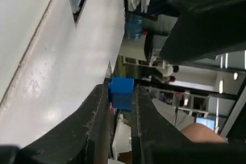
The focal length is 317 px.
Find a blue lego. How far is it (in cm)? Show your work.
Position in the image: (121, 91)
Opposite edges: (119, 110), (122, 77)
Size in the image = √((122 - 119)² + (110 - 77)²) = 33 px
True size ≈ 1.4 cm
Distance = focal length · true size / size in the image = 317 · 1.4 / 33 = 13.4 cm
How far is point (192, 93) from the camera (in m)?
5.616
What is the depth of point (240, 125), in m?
5.362
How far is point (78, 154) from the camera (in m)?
0.070
